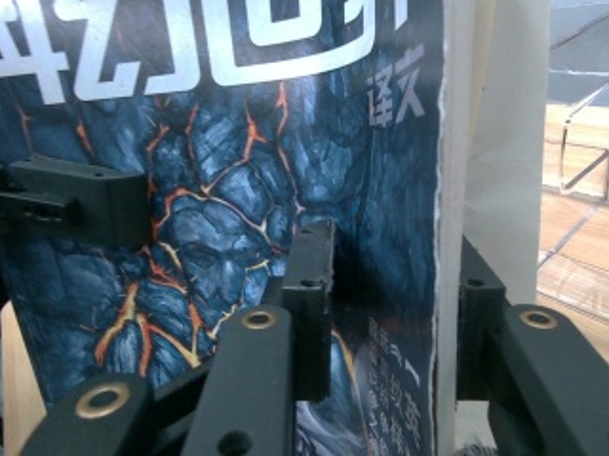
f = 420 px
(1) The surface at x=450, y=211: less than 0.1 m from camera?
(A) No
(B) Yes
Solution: B
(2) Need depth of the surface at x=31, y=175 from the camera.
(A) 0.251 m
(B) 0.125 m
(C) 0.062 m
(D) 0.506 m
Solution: B
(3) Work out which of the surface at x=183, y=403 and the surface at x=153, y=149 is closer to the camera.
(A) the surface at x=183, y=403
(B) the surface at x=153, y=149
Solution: A
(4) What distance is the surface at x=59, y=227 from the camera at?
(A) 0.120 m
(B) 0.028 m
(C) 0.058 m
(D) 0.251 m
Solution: A
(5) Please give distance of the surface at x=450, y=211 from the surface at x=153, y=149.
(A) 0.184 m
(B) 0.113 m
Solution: B
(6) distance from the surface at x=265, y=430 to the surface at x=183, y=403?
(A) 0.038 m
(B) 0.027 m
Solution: B
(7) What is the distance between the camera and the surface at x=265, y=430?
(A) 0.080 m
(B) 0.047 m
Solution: B
